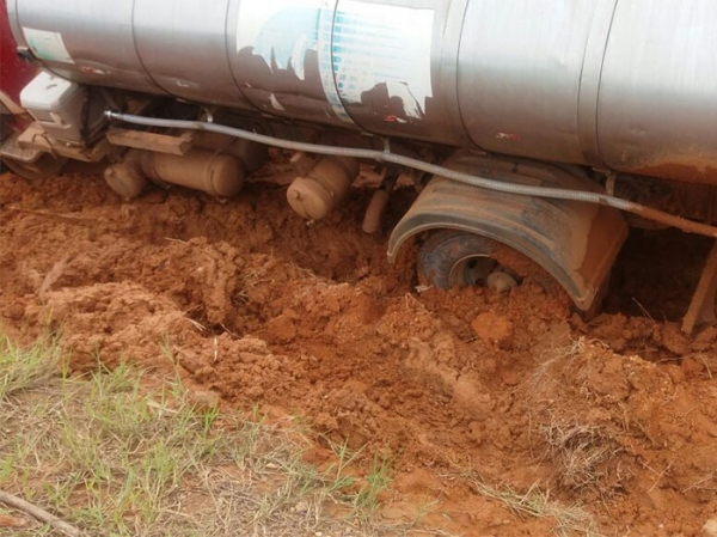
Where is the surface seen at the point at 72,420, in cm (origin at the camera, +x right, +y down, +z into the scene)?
(-123, 65, 387)

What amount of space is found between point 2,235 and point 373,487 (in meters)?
3.60

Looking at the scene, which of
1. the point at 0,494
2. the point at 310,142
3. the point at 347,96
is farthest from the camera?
the point at 310,142

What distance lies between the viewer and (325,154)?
5207 mm

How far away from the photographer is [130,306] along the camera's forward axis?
15.3ft

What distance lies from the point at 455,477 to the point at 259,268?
196 cm

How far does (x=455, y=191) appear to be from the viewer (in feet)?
15.0

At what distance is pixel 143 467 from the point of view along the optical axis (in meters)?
3.59

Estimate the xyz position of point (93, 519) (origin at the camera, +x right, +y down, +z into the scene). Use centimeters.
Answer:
(-99, 93, 334)

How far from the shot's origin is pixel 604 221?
14.7 feet

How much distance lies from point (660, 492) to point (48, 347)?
2.92 m

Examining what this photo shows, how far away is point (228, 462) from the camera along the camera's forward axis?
370cm

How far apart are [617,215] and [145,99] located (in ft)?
9.84

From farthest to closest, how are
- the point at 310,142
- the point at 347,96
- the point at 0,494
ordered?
the point at 310,142 > the point at 347,96 > the point at 0,494

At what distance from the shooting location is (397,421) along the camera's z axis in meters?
4.14

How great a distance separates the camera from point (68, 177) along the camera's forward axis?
6547mm

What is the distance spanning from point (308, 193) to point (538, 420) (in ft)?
6.10

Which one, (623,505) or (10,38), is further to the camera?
(10,38)

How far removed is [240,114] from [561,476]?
9.18 feet

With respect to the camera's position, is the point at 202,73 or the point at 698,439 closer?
the point at 698,439

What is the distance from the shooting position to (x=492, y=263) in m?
4.96

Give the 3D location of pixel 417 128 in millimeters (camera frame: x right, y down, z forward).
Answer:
(286, -677, 4348)
